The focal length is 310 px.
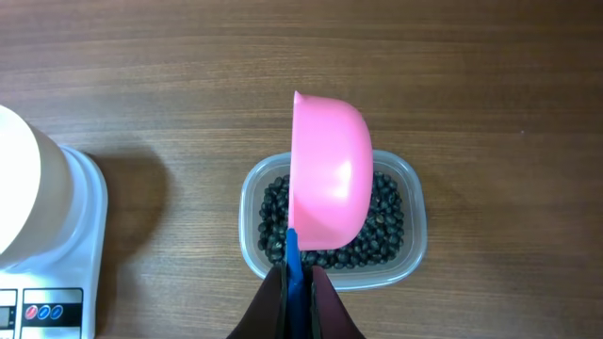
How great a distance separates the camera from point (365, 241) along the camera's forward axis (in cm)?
28.3

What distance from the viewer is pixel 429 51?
1.251 feet

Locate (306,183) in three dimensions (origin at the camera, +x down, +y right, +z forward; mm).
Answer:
(5, 3, 113)

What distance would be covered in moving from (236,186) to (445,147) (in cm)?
24.4

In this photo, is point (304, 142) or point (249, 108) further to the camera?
point (249, 108)

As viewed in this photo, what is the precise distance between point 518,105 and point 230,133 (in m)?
0.344

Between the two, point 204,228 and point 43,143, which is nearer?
point 43,143

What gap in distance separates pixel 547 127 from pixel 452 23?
6.71 inches

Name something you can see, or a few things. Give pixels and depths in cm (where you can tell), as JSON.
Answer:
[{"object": "clear tub", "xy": [416, 221]}, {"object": "pink scoop", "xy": [330, 169], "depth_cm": 11.4}]

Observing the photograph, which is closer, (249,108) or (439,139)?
(439,139)

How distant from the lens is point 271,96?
381mm

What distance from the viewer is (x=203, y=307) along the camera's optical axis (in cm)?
32.6

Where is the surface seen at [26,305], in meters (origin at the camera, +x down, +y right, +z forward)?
(0.143, -0.284, 0.318)

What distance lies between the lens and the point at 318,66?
1.269 ft

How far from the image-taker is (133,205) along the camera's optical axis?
0.358 m

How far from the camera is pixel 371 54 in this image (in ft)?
1.266

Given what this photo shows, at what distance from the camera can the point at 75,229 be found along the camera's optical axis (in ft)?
1.040

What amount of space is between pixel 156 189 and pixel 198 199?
0.173 ft
